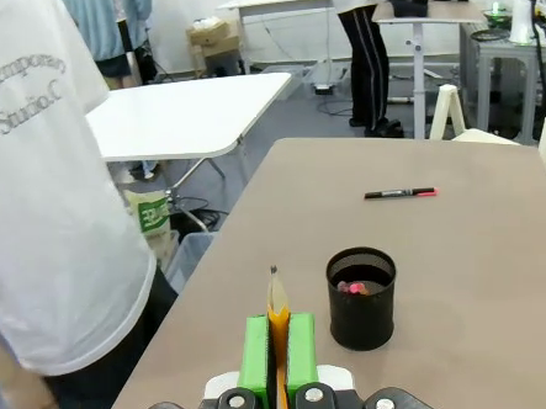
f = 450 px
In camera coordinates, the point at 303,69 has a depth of 416.9 centimeters.
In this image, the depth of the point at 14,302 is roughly 53.8 centimeters.
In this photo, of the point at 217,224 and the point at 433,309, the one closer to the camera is the point at 433,309.
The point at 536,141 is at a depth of 228.9 centimeters.
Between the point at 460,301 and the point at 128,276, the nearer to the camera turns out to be the point at 460,301.
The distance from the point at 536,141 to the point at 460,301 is 221.1 centimeters.
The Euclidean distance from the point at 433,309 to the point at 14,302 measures 57.4 centimeters.
